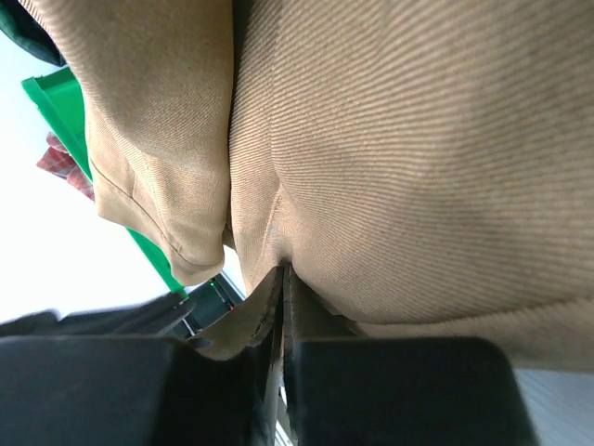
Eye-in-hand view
Q1. How far is the spot at pixel (380, 262) from me, looking through this camera? (Unit: mm) Just the number.
A1. 82

Q2. The spot at pixel (333, 308) farther than the spot at pixel (471, 286) by? (Unit: mm) Just the number.
A2. 48

Q3. The spot at pixel (212, 129) — depth? (Unit: mm) Just the number.
A3. 108

Q4. Are the camera and the spot at pixel (5, 229) more than 1000 mm apart? Write 1 for yes and 0 for no.
A4. 0

